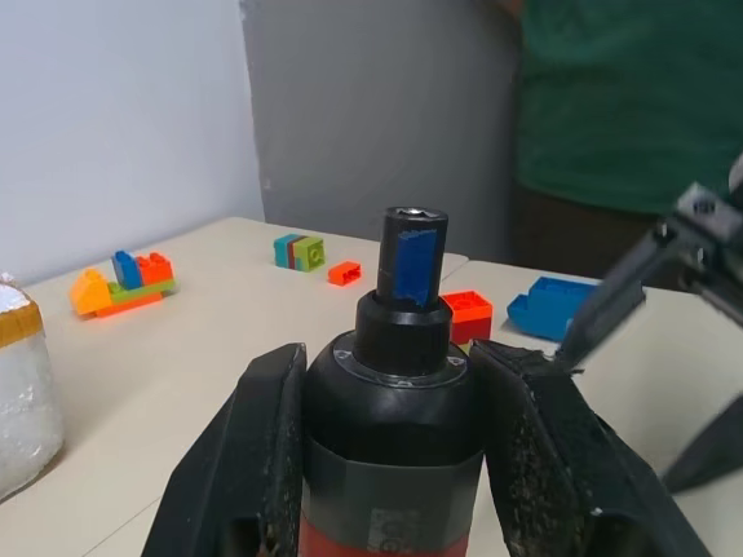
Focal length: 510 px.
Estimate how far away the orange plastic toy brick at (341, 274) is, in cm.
53.8
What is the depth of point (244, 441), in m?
0.067
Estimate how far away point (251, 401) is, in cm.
7.4
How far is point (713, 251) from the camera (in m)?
0.165
